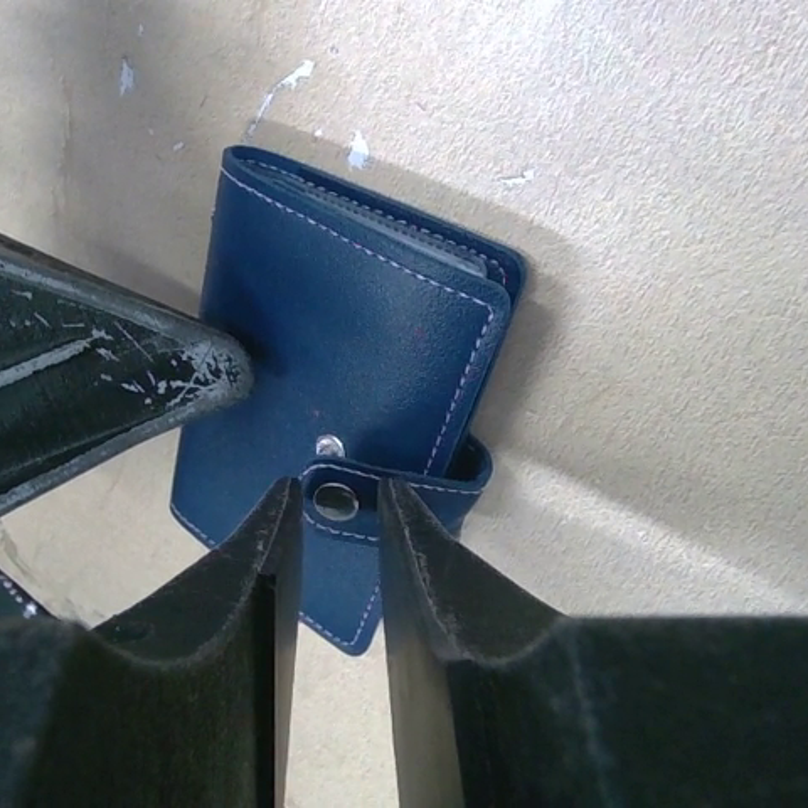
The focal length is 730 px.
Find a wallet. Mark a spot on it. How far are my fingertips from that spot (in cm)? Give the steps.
Where the fingertips would meet: at (339, 491), depth ≈ 15.0 cm
Wallet: at (361, 293), depth ≈ 14.2 cm
Forward = object depth - fingertip depth = 14.2 - 15.0 = -0.8 cm
Right of the fingertips ≈ 0.4 cm
Down from the fingertips ≈ -3.9 cm
Total distance = √(forward² + right² + down²) = √((-0.8)² + 0.4² + (-3.9)²) = 4.0 cm
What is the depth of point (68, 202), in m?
0.214
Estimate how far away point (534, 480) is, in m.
0.164
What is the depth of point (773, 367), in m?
0.130
